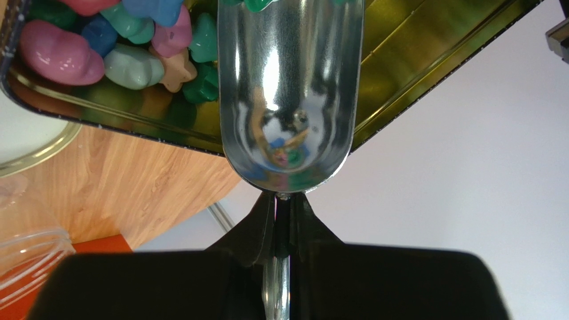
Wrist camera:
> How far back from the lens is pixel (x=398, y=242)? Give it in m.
Approximately 0.590 metres.
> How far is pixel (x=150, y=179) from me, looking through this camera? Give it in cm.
Approximately 36.2 centimetres.
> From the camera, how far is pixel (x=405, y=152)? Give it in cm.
Approximately 52.1 centimetres.
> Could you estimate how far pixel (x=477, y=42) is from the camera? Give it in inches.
Approximately 6.1 inches.
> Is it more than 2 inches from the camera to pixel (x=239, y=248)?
Yes.
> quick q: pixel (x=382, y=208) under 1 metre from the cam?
Yes.
